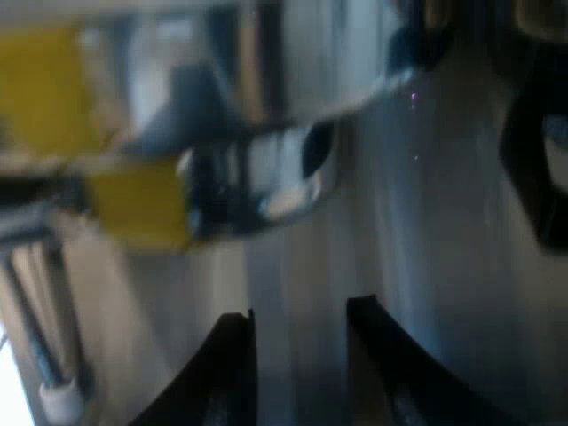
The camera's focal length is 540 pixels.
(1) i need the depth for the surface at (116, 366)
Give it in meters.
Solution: 0.207
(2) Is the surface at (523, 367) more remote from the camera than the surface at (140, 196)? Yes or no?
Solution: Yes.
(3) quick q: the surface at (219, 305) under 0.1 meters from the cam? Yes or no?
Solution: No.
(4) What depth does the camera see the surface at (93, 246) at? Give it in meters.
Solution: 0.186
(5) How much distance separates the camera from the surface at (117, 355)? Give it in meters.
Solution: 0.204
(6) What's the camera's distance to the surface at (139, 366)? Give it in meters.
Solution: 0.206
